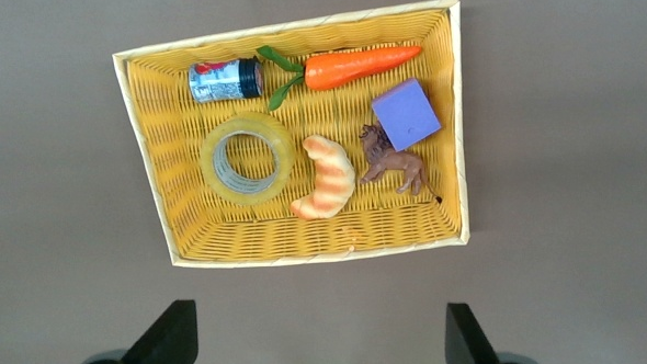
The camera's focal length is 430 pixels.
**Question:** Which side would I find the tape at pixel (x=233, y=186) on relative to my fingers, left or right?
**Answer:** Left

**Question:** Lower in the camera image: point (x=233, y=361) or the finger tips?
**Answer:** Point (x=233, y=361)

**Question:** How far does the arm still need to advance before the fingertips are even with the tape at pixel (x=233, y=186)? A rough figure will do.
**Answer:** 0.38 meters

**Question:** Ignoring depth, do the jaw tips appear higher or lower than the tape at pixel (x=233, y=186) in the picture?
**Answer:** Lower

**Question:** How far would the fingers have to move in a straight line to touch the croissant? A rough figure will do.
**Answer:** 0.38 meters

